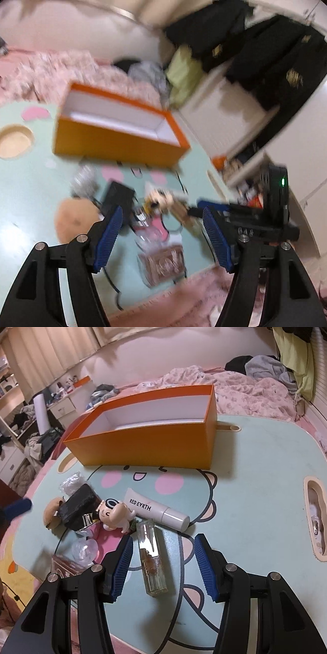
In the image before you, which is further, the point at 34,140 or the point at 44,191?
the point at 34,140

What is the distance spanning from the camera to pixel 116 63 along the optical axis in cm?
110.9

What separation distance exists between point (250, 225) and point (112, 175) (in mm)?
207

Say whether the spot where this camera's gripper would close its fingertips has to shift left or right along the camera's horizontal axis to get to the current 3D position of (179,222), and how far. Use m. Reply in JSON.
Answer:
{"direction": "right", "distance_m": 0.029}

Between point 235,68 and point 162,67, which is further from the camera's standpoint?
point 162,67

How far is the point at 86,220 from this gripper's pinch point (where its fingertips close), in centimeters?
7.5

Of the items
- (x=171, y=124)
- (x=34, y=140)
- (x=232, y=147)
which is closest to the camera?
(x=34, y=140)

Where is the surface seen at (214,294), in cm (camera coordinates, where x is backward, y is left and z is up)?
(-16.5, -8.1, -20.3)

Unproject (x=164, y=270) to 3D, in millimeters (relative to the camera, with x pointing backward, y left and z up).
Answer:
(-150, -1, -126)

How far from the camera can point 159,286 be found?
0.484 feet

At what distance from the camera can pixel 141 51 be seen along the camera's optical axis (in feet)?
3.936

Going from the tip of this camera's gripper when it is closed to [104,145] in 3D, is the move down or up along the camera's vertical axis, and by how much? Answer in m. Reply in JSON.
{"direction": "up", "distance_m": 0.065}

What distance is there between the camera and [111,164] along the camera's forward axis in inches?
9.58

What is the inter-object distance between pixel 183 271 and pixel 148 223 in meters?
0.083

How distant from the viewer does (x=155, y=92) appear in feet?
3.810

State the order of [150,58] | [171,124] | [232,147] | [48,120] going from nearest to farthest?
[48,120] < [171,124] < [232,147] < [150,58]

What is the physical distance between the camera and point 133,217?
18.7 centimetres

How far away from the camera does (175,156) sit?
30.8 cm

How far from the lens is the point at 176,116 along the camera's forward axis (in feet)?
3.907

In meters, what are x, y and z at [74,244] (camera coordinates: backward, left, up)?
(-0.064, 0.047, -0.042)

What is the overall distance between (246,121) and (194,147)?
51.1 centimetres

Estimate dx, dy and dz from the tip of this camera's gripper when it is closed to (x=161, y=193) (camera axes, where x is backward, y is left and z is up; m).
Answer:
(-0.090, 0.001, -0.005)

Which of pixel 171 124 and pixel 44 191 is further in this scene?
pixel 171 124

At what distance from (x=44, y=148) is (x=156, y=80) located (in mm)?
1220

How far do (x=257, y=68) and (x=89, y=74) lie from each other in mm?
982

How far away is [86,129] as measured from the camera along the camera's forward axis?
0.581 feet

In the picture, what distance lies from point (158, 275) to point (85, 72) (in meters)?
1.091
